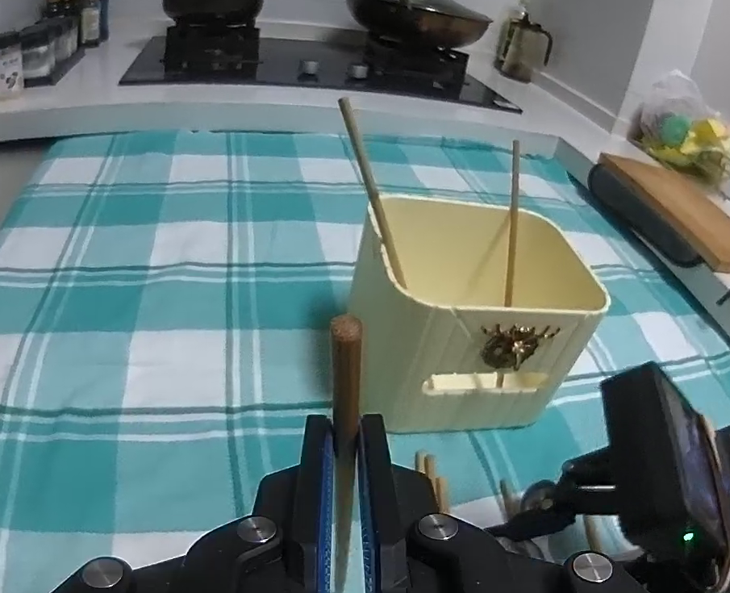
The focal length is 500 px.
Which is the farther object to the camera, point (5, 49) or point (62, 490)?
point (5, 49)

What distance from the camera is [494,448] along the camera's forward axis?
355 millimetres

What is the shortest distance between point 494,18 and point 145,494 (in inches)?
55.75

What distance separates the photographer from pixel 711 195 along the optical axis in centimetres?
83.6

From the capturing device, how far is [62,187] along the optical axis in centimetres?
52.8

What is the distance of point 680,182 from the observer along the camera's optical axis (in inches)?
30.00

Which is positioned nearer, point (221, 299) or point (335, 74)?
point (221, 299)

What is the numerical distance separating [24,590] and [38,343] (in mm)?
206

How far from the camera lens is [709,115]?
2.627 feet

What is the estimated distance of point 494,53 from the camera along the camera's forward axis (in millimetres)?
1300

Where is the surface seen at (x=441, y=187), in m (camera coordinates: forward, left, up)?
(0.689, -0.109, 0.154)

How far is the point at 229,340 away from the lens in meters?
0.391

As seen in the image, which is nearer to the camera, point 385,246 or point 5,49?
point 385,246

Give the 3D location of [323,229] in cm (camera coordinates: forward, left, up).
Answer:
(54.8, 4.6, 7.4)

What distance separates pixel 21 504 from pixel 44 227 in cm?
33.4

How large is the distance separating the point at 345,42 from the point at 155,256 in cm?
94.3

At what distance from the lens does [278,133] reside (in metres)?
0.727

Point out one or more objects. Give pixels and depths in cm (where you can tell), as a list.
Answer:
- brown wooden chopstick (346, 383)
- cutting board (687, 210): 65.0 cm
- cream utensil box (473, 327): 28.9 cm
- teal checked cloth (118, 286): 41.5 cm
